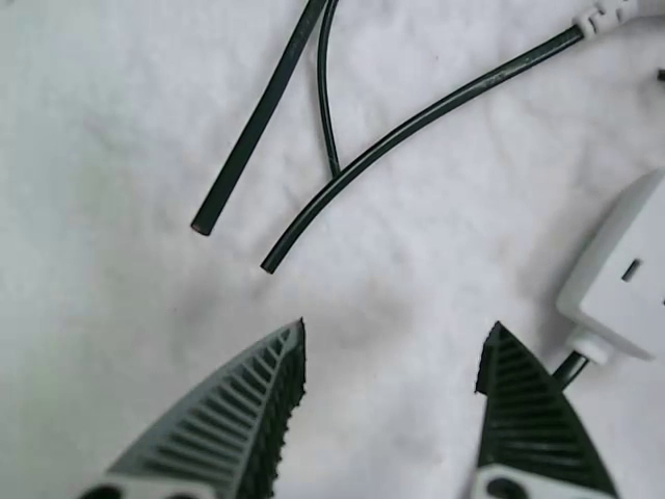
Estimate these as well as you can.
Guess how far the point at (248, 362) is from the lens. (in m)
The point at (248, 362) sits about 0.104 metres away.
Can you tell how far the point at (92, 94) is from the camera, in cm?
Estimated at 18.4 centimetres.
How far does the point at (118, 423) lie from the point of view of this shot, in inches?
I'd estimate 6.8 inches.
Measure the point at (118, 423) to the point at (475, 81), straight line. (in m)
Roughly 0.172 metres.
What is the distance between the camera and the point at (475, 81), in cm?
Approximately 15.2 centimetres.
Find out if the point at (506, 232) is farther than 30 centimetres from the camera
nope
